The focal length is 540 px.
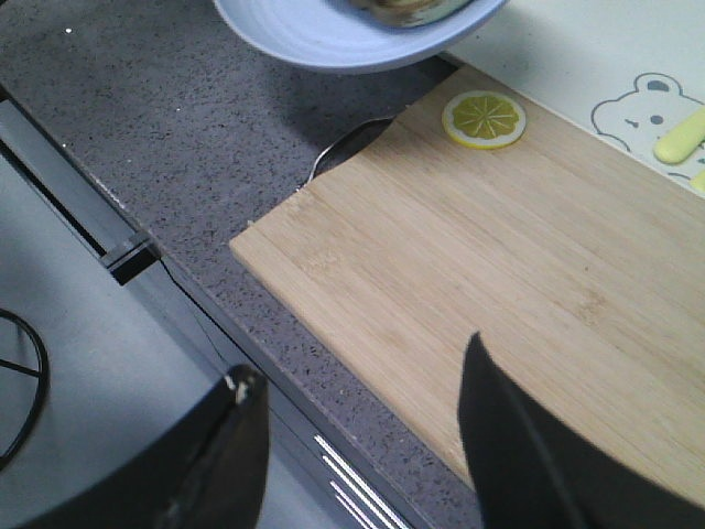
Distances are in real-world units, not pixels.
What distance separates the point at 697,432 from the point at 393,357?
0.509 ft

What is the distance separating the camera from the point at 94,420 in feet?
3.552

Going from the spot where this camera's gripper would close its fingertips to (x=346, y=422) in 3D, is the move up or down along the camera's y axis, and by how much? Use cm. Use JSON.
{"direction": "down", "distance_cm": 6.2}

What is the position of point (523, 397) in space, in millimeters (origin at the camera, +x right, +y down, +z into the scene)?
(30, 25, 94)

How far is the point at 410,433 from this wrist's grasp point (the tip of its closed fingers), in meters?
0.192

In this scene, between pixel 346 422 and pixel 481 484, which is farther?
pixel 346 422

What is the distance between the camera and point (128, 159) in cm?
40.8

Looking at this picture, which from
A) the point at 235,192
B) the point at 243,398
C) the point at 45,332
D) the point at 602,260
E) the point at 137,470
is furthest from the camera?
the point at 45,332

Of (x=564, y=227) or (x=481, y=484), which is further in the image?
(x=564, y=227)

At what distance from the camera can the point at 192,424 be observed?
8.7 centimetres

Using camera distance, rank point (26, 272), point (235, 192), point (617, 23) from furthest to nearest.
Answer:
point (26, 272), point (617, 23), point (235, 192)

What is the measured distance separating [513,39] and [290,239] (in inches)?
10.88

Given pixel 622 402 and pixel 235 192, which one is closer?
pixel 622 402

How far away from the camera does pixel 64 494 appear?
1.018 m

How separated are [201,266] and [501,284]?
19.1 cm

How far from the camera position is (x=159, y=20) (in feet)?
1.641

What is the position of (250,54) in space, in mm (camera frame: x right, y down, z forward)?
(-85, -170, 471)

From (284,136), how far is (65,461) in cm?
93.7

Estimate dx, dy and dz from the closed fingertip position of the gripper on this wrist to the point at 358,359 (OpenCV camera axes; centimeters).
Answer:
(0.2, 2.8, 18.6)

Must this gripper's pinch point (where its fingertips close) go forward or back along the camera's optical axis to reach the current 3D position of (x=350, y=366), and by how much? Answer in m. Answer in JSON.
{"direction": "forward", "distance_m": 0.189}

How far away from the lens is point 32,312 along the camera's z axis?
1217 mm

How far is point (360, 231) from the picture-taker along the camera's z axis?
34.7 centimetres

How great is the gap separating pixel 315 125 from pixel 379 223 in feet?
0.385

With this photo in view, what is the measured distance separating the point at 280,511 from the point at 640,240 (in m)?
0.864

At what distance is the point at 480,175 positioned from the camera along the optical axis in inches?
14.53

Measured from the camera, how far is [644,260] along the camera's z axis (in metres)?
0.329

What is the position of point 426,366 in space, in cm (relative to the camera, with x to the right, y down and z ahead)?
(4.3, 6.3, 29.7)
